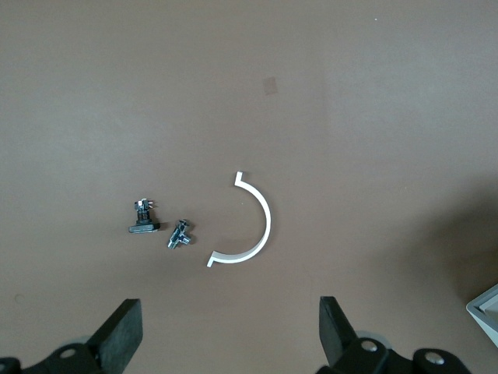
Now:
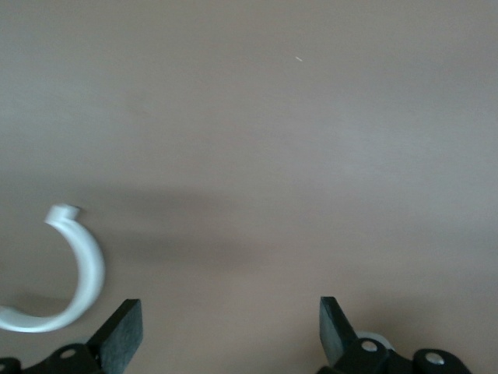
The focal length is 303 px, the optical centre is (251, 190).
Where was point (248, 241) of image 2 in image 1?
[370, 163]
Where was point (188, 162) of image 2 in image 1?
[314, 118]
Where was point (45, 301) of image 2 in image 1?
[237, 242]
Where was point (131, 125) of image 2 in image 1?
[268, 103]
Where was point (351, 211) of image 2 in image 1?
[442, 120]
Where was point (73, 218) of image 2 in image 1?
[242, 180]
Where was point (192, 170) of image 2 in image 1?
[318, 123]
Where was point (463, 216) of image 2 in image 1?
out of view
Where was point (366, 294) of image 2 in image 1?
[469, 180]
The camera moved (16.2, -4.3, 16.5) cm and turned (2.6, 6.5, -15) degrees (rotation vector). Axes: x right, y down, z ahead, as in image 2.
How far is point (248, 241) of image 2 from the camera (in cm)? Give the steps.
In image 1: (370, 163)
Lens distortion: small
With the camera's turn undone = (370, 163) rotated by (-2.6, -6.5, 15) degrees = (333, 204)
Shift in x = 333 - 248 = 85 px
Pixels from centre = 333 - 251 = 82 px
Depth = (focal length × move right - pixels from centre × move ahead) / shift = (303 × 16.2 - 82 × 16.5) / 85 = (4908.6 - 1353) / 85 = 3555.6 / 85 = 41.8 cm
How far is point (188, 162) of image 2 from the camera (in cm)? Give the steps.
In image 1: (314, 118)
Lens distortion: small
With the camera's turn undone = (314, 118) rotated by (-2.6, -6.5, 15) degrees = (293, 147)
Shift in x = 293 - 188 = 105 px
Pixels from centre = 293 - 251 = 42 px
Depth = (focal length × move right - pixels from centre × move ahead) / shift = (303 × 16.2 - 42 × 16.5) / 105 = (4908.6 - 693) / 105 = 4215.6 / 105 = 40.1 cm
